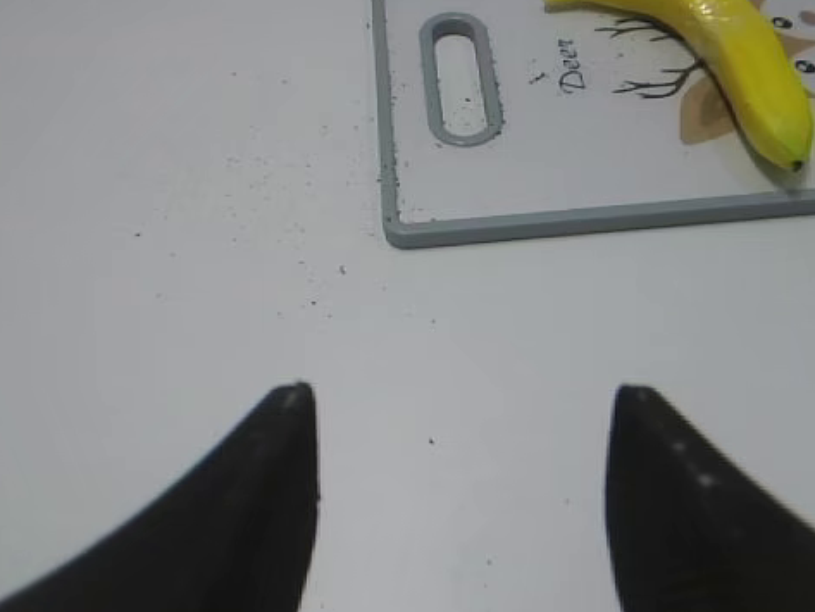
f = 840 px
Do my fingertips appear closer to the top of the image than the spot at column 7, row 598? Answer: yes
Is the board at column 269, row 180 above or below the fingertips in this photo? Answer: above
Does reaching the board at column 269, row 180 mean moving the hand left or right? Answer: left
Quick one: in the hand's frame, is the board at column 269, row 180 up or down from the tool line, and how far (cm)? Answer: down: 6 centimetres
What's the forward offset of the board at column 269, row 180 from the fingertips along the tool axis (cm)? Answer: about 33 centimetres
